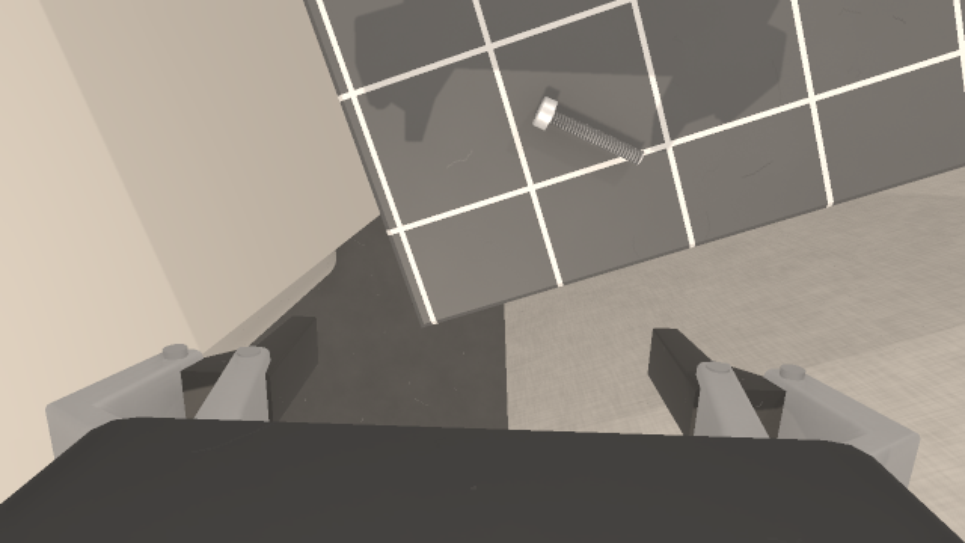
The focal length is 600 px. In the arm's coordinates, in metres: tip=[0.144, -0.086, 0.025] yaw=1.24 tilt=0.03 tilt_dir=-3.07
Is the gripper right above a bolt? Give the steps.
Bolt: pixel (584, 131)
Going straight down, the gripper lands at: (489, 260)
Error right in the picture ≈ 0.034 m
Error up in the picture ≈ 0.053 m
Picture right, in the arm's axes = (cos(yaw), sin(yaw)) = (cos(1.24), sin(1.24)) = (0.325, 0.946)
Picture up, in the arm's axes = (-sin(yaw), cos(yaw)) = (-0.946, 0.325)
Move = error right × picture right + error up × picture up = 0.034 × (0.325, 0.946) + 0.053 × (-0.946, 0.325) = (-0.039, 0.049) m
Target = tip + move = (0.144, -0.086) + (-0.039, 0.049) = (0.105, -0.037) m
Length of the move = √((-0.039)² + 0.049²) = 0.063 m
Lined up (within 0.02 m)? 0.063 ≥ 0.02, so no
